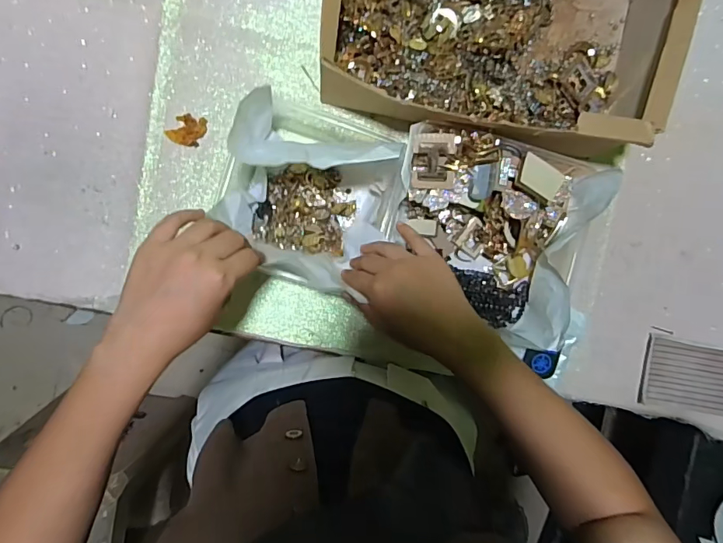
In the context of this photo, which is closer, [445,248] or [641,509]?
[641,509]

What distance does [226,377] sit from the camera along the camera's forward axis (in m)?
0.528

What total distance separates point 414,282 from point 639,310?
0.329 m

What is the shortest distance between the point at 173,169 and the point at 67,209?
0.118 m

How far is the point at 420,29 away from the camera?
0.486 metres

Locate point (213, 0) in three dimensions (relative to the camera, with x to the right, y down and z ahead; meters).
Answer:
(-0.158, -0.288, 0.492)

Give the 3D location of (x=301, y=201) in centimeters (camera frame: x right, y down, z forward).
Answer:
(-6.4, -7.4, 48.9)

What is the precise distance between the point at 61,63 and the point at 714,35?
2.329 feet

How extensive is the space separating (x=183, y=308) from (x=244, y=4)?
35.6 cm

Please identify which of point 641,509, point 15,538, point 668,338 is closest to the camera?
point 15,538

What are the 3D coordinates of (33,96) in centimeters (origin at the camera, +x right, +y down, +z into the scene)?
(-34.4, -18.3, 48.5)

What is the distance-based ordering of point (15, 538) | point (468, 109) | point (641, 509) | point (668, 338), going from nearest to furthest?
point (15, 538), point (641, 509), point (468, 109), point (668, 338)

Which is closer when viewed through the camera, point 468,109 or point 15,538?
point 15,538

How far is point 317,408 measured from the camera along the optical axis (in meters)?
0.401

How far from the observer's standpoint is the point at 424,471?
1.038ft

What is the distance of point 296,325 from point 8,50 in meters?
0.414

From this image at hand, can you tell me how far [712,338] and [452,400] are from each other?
1.020ft

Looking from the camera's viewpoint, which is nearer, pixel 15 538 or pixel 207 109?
pixel 15 538

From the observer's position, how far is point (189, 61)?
490mm

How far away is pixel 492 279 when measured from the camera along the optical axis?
1.705 feet

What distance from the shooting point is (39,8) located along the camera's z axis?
47.7 cm

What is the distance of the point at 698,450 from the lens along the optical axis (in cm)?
67.3

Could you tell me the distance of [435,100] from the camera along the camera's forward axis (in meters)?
0.478
